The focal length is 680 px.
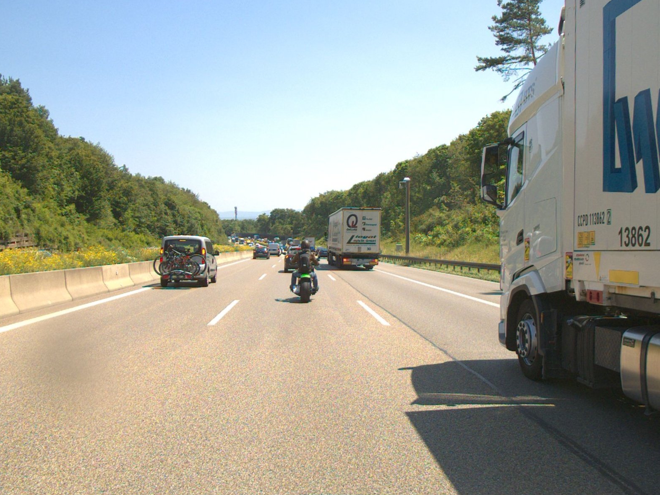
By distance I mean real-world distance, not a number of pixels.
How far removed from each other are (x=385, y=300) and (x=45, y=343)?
11.1 metres

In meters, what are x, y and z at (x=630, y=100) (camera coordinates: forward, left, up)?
(5.63, -2.47, 1.15)

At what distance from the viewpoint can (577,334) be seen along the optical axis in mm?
6848

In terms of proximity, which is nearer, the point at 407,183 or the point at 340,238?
the point at 340,238

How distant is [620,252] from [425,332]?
700 cm

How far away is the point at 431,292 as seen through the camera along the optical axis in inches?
937

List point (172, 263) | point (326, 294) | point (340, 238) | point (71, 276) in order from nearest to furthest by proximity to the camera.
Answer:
point (71, 276)
point (326, 294)
point (172, 263)
point (340, 238)

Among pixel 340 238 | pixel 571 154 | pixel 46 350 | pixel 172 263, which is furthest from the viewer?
pixel 340 238

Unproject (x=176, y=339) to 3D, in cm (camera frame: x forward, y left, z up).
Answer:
(1108, 254, -145)

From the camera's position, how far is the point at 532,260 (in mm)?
7995

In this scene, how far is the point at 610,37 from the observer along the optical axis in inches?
235

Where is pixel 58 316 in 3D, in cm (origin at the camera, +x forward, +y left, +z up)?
(1454, 589, -142)

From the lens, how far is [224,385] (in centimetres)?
745

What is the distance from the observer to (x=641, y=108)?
219 inches

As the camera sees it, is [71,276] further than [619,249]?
Yes

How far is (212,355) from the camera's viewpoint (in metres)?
9.56

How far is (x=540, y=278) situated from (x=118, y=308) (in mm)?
11751

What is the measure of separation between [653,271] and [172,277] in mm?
19550

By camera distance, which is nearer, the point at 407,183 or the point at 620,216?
the point at 620,216

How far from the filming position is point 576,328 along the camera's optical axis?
6874 mm

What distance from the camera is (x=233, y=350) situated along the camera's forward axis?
10.1m

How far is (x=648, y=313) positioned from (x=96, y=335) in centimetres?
889

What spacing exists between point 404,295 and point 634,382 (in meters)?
15.8
